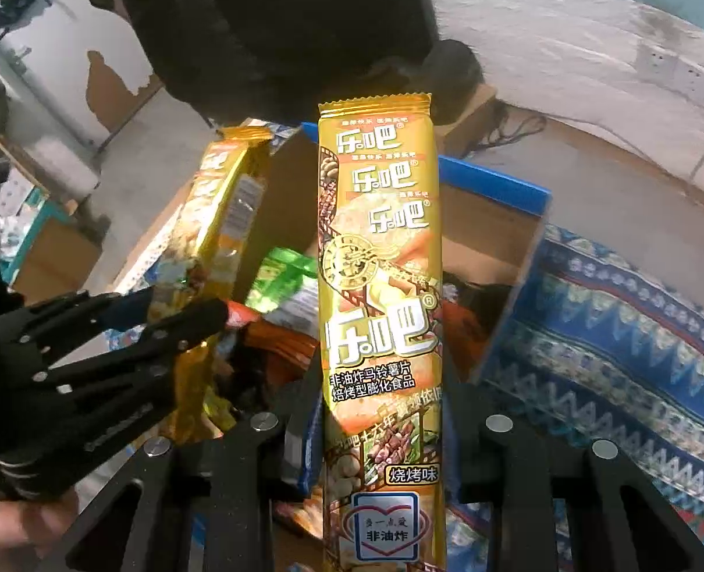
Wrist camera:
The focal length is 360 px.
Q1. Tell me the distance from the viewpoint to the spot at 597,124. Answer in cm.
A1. 63.8 centimeters

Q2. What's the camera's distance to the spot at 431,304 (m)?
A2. 0.098 meters

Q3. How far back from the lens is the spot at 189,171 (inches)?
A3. 48.2 inches

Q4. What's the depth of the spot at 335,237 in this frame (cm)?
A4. 10.5 centimeters

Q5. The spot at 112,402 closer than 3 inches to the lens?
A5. nope

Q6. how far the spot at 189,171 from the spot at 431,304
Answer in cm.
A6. 137.0 centimeters

